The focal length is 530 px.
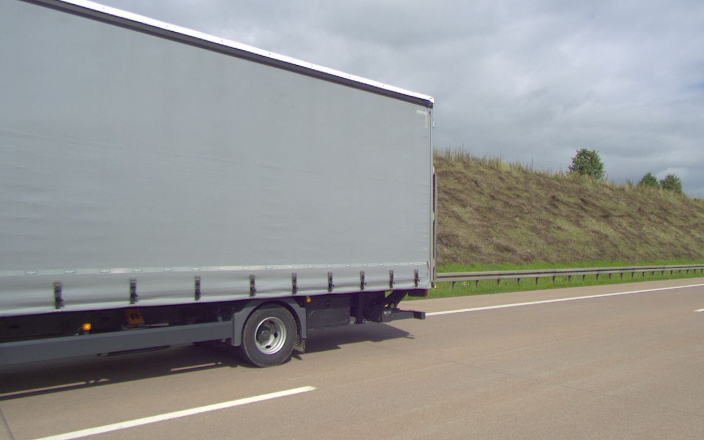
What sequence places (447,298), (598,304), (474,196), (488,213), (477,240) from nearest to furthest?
(598,304), (447,298), (477,240), (488,213), (474,196)

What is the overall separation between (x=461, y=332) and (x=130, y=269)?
5.97 m

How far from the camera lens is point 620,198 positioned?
5293 cm

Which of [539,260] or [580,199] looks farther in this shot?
[580,199]

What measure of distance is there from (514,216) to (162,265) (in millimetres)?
31100

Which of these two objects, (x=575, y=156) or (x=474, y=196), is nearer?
(x=474, y=196)

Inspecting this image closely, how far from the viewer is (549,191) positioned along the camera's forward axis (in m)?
43.5

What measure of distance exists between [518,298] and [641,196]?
51.5 metres

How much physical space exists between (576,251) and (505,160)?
14509mm

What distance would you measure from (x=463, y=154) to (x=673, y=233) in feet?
76.3

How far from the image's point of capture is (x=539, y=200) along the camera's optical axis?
1583 inches

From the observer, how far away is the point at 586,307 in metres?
13.4

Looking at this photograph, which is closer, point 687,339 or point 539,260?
point 687,339

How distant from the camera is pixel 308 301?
755 centimetres

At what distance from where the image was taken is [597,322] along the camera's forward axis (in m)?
10.6

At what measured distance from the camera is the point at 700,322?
10.7 metres

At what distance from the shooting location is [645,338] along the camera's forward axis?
8.80 metres

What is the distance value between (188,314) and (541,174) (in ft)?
153

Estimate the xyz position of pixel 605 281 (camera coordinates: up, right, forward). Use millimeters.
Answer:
(-2785, 11831, 24028)

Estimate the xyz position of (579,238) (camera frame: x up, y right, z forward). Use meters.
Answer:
(-1.21, 15.69, 35.83)

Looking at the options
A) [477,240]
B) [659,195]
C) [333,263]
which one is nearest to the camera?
[333,263]

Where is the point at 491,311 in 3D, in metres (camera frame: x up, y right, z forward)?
(-2.17, 3.44, 12.73)

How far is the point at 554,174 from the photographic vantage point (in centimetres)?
5069
